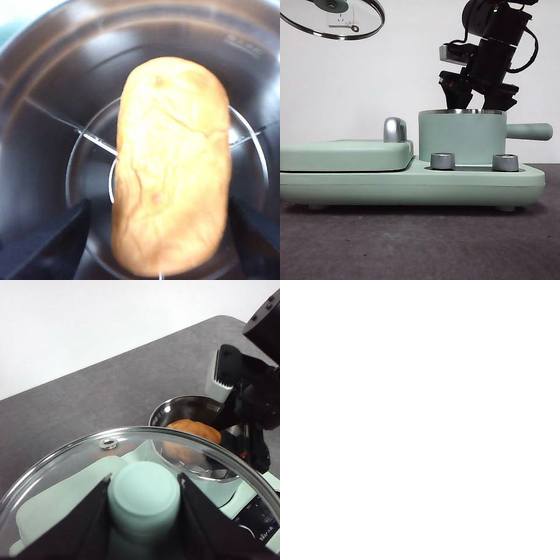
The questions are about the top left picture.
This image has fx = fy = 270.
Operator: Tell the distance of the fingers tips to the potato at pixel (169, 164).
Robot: 1.3 in.
